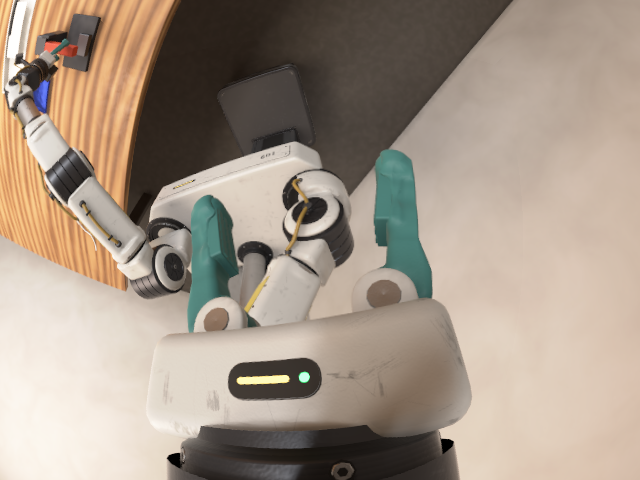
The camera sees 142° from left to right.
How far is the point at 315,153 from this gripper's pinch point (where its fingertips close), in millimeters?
419

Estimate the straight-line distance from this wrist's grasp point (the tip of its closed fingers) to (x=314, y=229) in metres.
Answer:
0.259

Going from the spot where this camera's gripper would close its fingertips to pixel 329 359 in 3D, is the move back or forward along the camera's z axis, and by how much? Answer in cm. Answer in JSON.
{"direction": "back", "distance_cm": 7.6}

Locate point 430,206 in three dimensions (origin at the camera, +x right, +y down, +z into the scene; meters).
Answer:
(0.531, -0.161, 1.160)

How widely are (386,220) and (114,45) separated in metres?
0.894

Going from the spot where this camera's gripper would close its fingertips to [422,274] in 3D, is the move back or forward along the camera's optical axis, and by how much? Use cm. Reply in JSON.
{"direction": "back", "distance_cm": 5.1}

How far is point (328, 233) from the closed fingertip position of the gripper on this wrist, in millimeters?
259

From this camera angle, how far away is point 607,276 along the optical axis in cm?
40.5

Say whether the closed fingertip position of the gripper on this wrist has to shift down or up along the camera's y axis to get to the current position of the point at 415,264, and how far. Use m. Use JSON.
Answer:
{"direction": "down", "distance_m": 0.032}

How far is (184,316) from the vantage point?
2.338 metres

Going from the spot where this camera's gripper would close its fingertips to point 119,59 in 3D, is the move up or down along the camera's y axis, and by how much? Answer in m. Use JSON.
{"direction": "up", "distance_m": 0.502}

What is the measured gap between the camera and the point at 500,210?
82.1 centimetres

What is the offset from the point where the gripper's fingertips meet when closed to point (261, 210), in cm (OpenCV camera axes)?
(-11.1, -3.7, 40.5)

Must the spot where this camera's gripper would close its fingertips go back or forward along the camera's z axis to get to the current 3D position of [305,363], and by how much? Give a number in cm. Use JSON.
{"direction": "back", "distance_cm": 7.6}

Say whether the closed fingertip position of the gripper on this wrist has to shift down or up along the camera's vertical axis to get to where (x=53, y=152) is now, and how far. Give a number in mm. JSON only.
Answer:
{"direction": "up", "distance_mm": 126}

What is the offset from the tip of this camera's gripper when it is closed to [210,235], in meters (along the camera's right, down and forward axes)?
(-0.035, 0.023, -0.020)

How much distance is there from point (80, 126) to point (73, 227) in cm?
56.8

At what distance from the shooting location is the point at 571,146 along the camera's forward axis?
571mm

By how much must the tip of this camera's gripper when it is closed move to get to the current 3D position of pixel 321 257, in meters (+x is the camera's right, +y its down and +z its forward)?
(0.013, 0.050, 0.257)

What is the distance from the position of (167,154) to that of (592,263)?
215.9 centimetres
